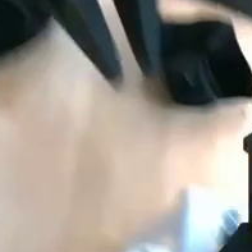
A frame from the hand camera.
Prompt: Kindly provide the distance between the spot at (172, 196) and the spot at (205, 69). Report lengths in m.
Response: The distance from the spot at (172, 196) to the spot at (205, 69) is 0.121 m.

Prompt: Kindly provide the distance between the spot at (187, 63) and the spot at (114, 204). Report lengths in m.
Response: The distance from the spot at (187, 63) to the spot at (114, 204) is 0.139 m.

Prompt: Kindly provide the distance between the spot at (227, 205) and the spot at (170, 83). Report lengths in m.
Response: The distance from the spot at (227, 205) to the spot at (170, 83) is 0.195 m.

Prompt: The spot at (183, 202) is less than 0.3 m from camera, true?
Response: Yes

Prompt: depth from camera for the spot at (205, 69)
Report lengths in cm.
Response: Measured from the camera, the spot at (205, 69) is 37.9 cm away.

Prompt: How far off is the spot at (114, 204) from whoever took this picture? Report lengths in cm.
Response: Along the camera's viewing axis, the spot at (114, 204) is 32.6 cm out.

